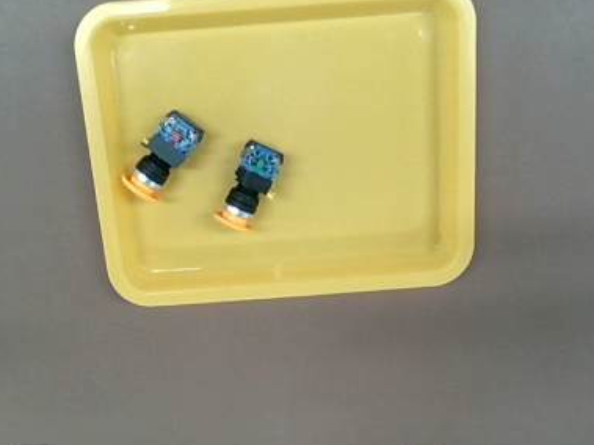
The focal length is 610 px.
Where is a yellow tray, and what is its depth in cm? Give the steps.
Position in the image: (350, 77)
Edges: (91, 157), (474, 128)
Span in pixels = √((474 - 91)² + (157 - 128)²) = 384 px
True span ≈ 33.1 cm
Distance from the camera = focal length · true span / span in pixels = 610 · 33.1 / 384 = 52.6 cm
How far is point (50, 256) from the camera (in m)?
0.57
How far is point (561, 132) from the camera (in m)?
0.54
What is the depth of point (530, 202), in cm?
56.0
